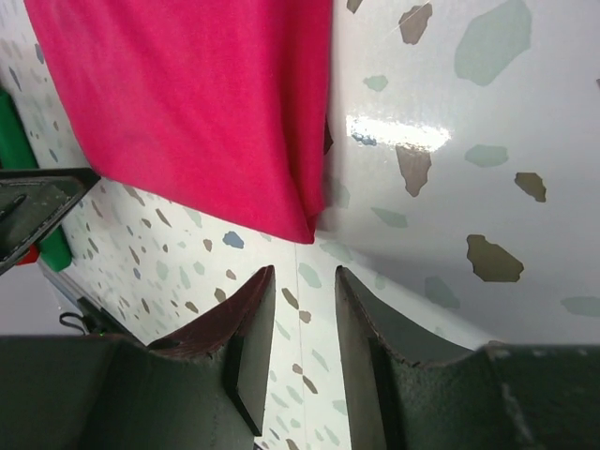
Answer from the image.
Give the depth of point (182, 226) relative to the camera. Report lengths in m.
0.250 m
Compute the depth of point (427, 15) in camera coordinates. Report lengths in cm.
10.1 cm
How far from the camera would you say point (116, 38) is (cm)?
18.1 cm
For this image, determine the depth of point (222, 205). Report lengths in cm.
18.9 cm
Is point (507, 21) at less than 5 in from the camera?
yep
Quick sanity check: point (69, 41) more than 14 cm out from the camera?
yep
